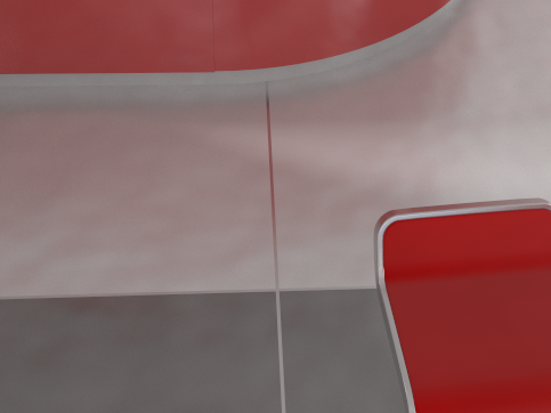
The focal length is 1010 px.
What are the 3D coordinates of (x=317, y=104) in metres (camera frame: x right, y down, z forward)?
(0.15, -0.36, 3.57)

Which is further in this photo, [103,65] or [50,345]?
[103,65]

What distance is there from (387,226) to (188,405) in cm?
95

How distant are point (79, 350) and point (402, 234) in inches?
46.0

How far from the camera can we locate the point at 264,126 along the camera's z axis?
137 inches

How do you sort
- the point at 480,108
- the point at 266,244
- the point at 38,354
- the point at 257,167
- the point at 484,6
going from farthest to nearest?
the point at 484,6 > the point at 480,108 > the point at 257,167 > the point at 266,244 > the point at 38,354

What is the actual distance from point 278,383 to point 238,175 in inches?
31.5

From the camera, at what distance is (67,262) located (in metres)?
3.07

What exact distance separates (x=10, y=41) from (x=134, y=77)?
0.44 m

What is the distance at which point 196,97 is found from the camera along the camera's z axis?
3.58m

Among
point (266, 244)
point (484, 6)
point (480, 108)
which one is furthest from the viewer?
point (484, 6)

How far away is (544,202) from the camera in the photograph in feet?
6.85

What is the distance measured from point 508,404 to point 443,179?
4.89 feet

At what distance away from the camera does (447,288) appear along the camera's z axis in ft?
6.81

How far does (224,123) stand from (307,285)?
2.47 feet

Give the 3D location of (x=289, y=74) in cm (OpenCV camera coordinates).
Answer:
(5, -48, 365)

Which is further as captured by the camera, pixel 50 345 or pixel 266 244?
pixel 266 244

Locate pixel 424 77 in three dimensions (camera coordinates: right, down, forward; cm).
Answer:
(55, -48, 368)

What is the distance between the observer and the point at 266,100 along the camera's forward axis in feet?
11.7

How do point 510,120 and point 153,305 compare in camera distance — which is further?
point 510,120

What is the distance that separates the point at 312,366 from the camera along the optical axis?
2.83 meters

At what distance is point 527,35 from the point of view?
152 inches

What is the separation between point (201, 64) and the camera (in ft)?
11.5
